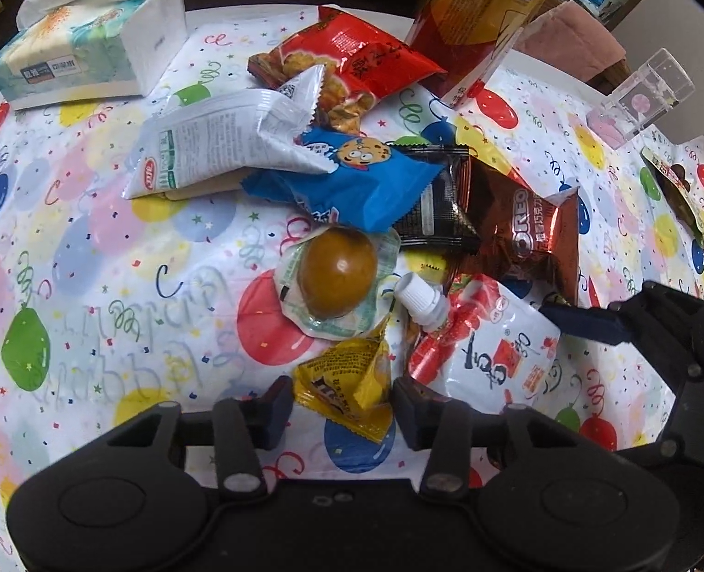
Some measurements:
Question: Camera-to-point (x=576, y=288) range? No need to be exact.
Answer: 18 centimetres

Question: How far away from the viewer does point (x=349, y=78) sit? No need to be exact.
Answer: 17 centimetres

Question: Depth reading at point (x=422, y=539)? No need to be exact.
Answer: 4 centimetres

